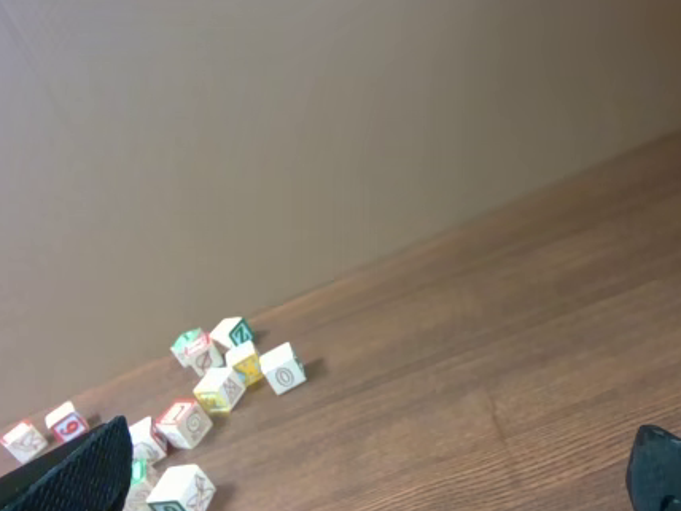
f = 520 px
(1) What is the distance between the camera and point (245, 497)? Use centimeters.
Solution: 37.6 centimeters
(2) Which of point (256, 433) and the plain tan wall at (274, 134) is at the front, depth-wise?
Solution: point (256, 433)
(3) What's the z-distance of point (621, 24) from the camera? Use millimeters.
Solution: 543 millimeters
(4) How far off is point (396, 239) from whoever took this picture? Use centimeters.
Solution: 63.1 centimeters
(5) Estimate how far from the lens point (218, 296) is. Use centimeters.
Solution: 65.4 centimeters
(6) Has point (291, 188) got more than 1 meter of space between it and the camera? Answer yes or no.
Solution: no
